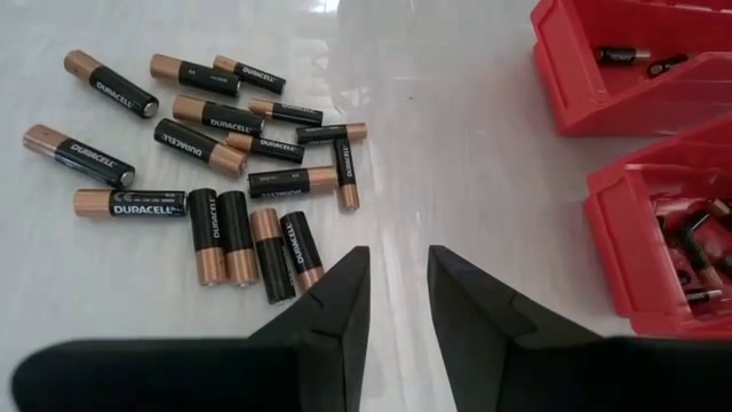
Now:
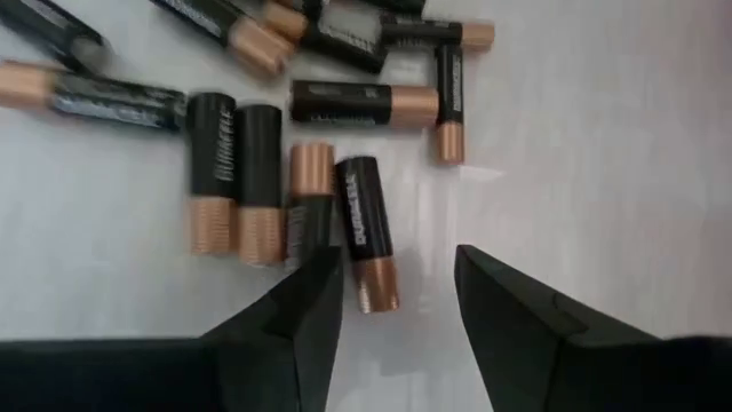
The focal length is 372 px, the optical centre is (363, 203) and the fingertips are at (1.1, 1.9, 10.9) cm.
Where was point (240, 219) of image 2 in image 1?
[229, 258]
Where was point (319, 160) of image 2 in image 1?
[268, 218]
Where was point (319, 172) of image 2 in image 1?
[270, 225]
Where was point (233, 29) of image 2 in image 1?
[212, 152]
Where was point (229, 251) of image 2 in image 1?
[225, 278]
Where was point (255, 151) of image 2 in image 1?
[232, 218]
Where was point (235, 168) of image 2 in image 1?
[219, 230]
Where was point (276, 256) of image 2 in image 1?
[254, 277]
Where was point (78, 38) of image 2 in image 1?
[122, 171]
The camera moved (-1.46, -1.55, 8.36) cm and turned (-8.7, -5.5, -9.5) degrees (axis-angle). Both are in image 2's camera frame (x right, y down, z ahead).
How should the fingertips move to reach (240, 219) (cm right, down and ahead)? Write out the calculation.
Same point in image 1: (229, 258)
Lens distortion: small
With the camera's turn undone = (229, 258) rotated by (8.7, 5.5, 9.5) degrees = (266, 181)
Disparity in y = 181 - 219 = -38 px
Pixels from centre = 181 - 203 = -22 px
Depth = (focal length · move down - pixels from centre · move ahead) / disparity = (372 · (-1.55) - (-22) · 8.36) / (-38) = (-576.6 - (-183.92)) / (-38) = -392.68 / (-38) = 10.3 cm
Right of the camera = (x - centre x) · depth / focal length = (240 - 363) · 10.3 / 372 = -3.4 cm
Down from the camera = (y - centre y) · depth / focal length = (219 - 203) · 10.3 / 372 = 0.4 cm
From the fingertips = (right, down, depth) - fingertips = (-3.4, 0.4, 10.3) - (1.1, 1.9, 10.9) = (-4.5, -1.5, -0.6) cm
If I closed now, would that point be between the fingertips? maybe
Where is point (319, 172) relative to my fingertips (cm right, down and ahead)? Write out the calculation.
Same point in image 1: (270, 225)
Lens distortion: small
With the camera's turn undone = (270, 225) rotated by (8.7, 5.5, 9.5) degrees = (309, 156)
Disparity in y = 156 - 172 = -16 px
Pixels from centre = 156 - 203 = -47 px
Depth = (focal length · move down - pixels from centre · move ahead) / disparity = (372 · (-1.55) - (-47) · 8.36) / (-16) = (-576.6 - (-392.92)) / (-16) = -183.68 / (-16) = 11.5 cm
Right of the camera = (x - centre x) · depth / focal length = (319 - 363) · 11.5 / 372 = -1.4 cm
Down from the camera = (y - centre y) · depth / focal length = (172 - 203) · 11.5 / 372 = -1.0 cm
From the fingertips = (right, down, depth) - fingertips = (-1.4, -1.0, 11.5) - (1.1, 1.9, 10.9) = (-2.5, -2.9, 0.6) cm
If I closed now, would that point be between the fingertips? no
